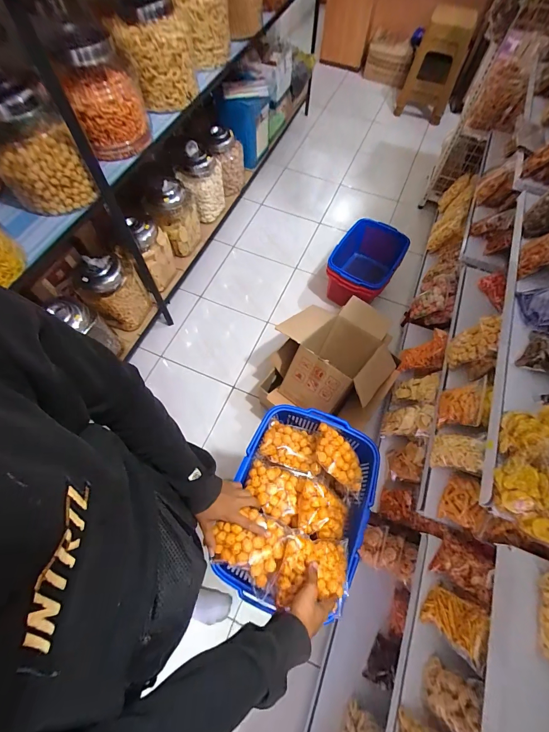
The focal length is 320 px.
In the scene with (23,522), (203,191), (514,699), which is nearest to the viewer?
(23,522)

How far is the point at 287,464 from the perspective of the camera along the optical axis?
738 mm

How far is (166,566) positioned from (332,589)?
352 millimetres

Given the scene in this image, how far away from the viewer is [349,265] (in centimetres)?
192.5

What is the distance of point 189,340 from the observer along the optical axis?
1789 mm

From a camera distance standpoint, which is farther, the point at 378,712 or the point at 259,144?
the point at 259,144

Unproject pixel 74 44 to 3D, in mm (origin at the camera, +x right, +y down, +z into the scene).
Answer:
(-536, -860, 855)

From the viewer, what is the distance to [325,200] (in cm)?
247.4

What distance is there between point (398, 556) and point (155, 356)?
4.548 feet

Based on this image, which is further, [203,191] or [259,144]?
[259,144]

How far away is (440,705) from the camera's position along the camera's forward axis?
636 millimetres

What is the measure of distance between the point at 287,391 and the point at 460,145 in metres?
1.84

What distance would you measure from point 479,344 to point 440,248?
3.842 ft

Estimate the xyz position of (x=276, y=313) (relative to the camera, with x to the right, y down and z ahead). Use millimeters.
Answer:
(15, -331, 2026)

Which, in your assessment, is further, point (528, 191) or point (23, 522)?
point (528, 191)

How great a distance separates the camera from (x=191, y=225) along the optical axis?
1.63m

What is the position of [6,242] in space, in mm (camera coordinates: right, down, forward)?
(-665, -306, 792)

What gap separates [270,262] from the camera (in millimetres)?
2016

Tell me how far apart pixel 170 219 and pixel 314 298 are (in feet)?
2.88

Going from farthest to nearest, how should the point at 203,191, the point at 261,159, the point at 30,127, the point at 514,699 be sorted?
1. the point at 261,159
2. the point at 203,191
3. the point at 30,127
4. the point at 514,699

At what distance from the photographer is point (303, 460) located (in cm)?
73.9

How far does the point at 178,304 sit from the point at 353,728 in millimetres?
1813

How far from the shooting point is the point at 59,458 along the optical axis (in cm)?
25.4
